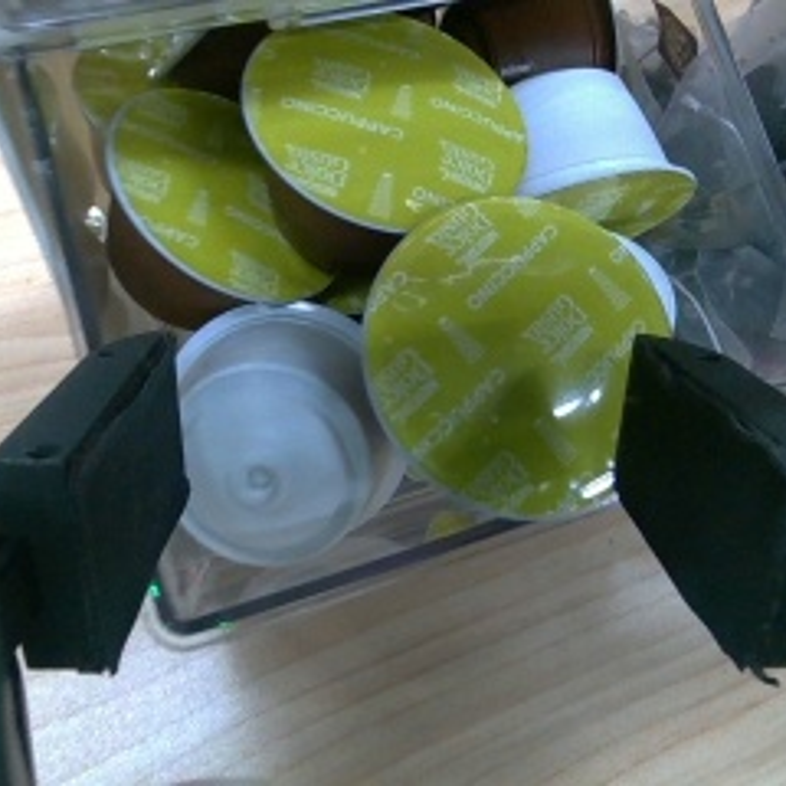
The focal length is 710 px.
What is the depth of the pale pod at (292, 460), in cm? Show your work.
True size ~ 4.7 cm
Opposite edges: (284, 307), (298, 565)
Size in pixels = sqrt((298 - 284)**2 + (565 - 307)**2) = 258 px
Distance = focal length * true size / size in pixels = 710 * 4.7 / 258 = 12.9 cm
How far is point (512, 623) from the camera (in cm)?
18.1
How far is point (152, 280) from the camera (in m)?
0.14
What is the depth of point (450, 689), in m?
0.17
